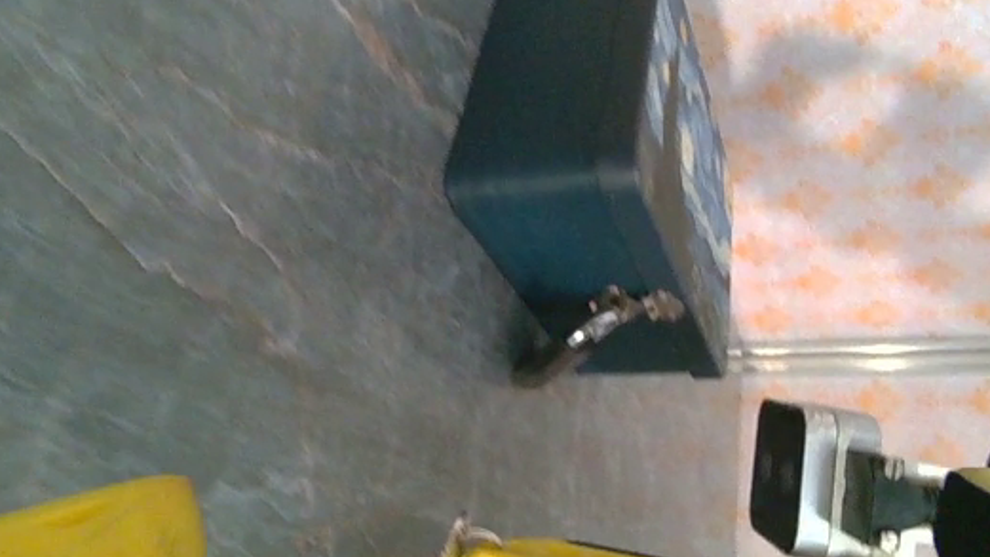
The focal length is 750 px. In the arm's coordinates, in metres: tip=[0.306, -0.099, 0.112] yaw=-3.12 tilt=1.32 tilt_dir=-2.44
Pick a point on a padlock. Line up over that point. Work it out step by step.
Padlock: at (569, 339)
Where the gripper would land: (7, 484)
Gap right in the picture ≈ 0.198 m
Gap up in the picture ≈ 0.036 m
Picture right, in the arm's axes = (cos(yaw), sin(yaw)) = (cos(-3.12), sin(-3.12)) = (-1.000, -0.022)
Picture up, in the arm's axes = (-sin(yaw), cos(yaw)) = (0.022, -1.000)
Move = gap right × picture right + gap up × picture up = 0.198 × (-1.000, -0.022) + 0.036 × (0.022, -1.000) = (-0.197, -0.040) m
Target = tip + move = (0.306, -0.099) + (-0.197, -0.040) = (0.109, -0.139) m
Distance to move = √((-0.197)² + (-0.040)²) = 0.201 m
Lined up before the move (within 0.02 m)? 0.201 ≥ 0.02, so no
